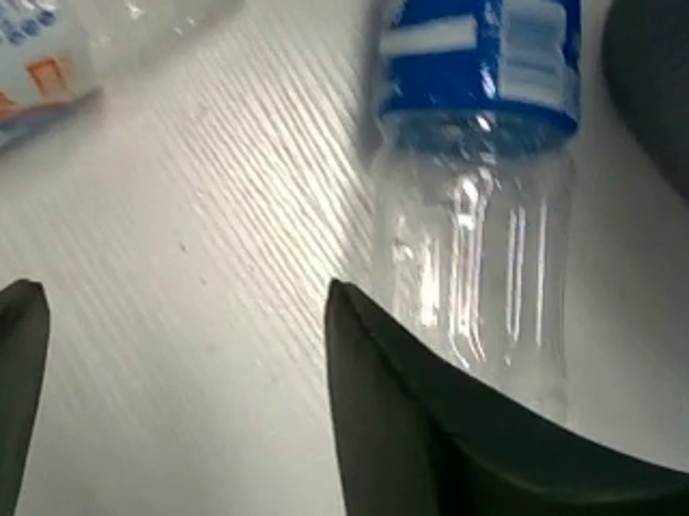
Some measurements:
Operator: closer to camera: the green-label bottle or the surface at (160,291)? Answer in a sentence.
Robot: I can't answer that: there isn't a green-label bottle in the photo.
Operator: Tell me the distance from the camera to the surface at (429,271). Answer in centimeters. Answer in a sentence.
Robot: The camera is separated from the surface at (429,271) by 31.0 cm.
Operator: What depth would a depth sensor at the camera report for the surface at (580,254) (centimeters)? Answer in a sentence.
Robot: Measured from the camera, the surface at (580,254) is 31.9 cm away.
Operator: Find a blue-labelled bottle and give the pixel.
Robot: (476,44)
